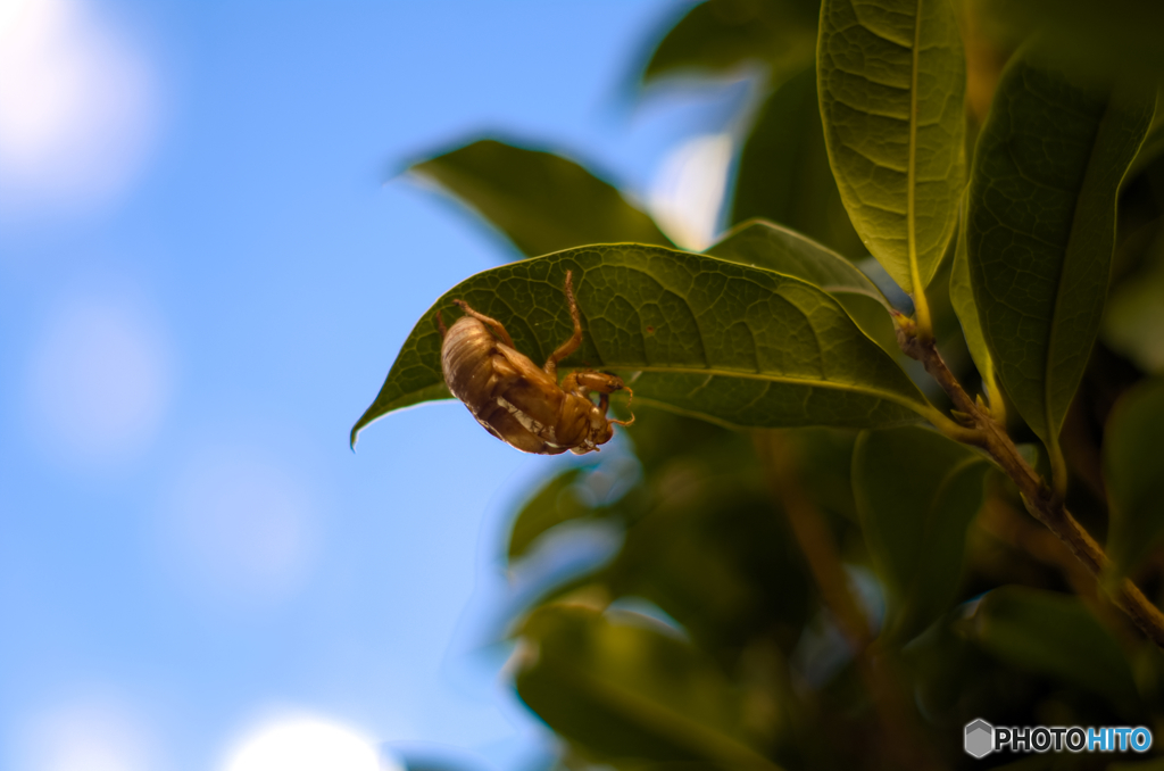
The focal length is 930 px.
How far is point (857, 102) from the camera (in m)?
0.141
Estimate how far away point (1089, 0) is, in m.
0.096
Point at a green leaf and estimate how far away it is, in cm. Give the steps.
Pixel: (678, 341)
Edges: (426, 314), (920, 392)
Span in the image = sqrt((920 - 426)^2 + (392 - 314)^2) = 500 px
Actual span ≈ 7.8 cm
Distance from the camera = focal length * actual span / span in the image = 930 * 7.8 / 500 = 14.5 cm
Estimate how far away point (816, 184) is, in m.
0.209
